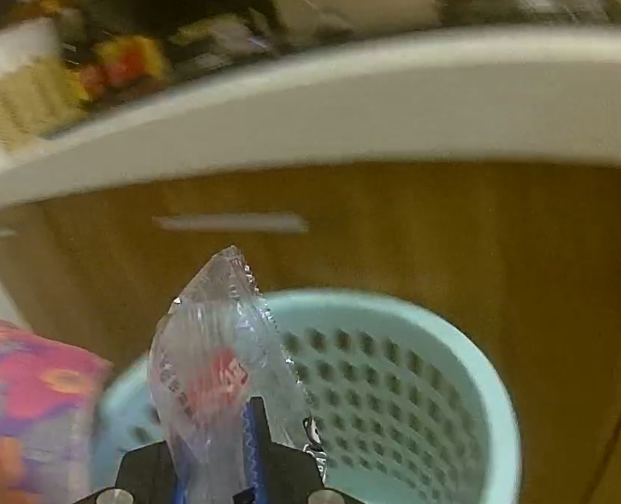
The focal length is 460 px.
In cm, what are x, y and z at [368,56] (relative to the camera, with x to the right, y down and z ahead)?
(3.6, -11.0, 24.4)

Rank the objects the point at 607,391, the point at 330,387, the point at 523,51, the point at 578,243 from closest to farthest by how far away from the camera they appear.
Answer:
the point at 523,51
the point at 578,243
the point at 607,391
the point at 330,387

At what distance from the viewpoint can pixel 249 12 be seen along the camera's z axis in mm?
569

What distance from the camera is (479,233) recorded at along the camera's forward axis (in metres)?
0.259

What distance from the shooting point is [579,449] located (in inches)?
11.69

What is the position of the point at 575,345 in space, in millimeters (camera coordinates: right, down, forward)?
(176, 54, 261)

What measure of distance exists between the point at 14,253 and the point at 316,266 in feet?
1.816

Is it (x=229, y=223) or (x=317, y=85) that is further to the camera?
(x=229, y=223)

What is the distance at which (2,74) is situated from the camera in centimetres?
75.1

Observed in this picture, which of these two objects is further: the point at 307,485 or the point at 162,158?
the point at 162,158

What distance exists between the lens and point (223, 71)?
1.246 feet

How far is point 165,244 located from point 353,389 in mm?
214

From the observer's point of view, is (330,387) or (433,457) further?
(330,387)

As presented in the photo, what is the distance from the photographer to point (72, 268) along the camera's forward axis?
1.786ft

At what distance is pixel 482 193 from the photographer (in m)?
0.244

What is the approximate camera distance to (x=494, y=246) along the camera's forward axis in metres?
0.258

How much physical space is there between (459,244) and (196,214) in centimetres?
20.7

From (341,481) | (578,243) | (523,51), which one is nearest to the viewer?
(523,51)

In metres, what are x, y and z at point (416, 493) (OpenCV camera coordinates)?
(0.104, 0.209, 0.363)

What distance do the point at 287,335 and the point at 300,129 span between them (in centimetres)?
16.4

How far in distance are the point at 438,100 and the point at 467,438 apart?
0.190 meters

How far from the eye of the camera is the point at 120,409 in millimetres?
292

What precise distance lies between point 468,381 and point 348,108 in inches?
6.40
